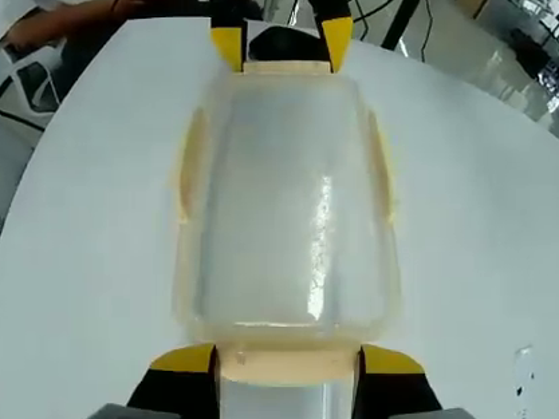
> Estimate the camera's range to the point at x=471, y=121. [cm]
That's 34.5 cm.
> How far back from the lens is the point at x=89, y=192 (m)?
About 0.218 m.
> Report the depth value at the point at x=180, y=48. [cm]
31.3 cm from the camera.
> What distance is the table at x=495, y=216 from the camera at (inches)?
10.9 in from the camera.
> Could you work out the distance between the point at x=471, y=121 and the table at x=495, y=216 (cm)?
Around 16.2 cm, point to point.
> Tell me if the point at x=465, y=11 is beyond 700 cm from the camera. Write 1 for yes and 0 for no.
0
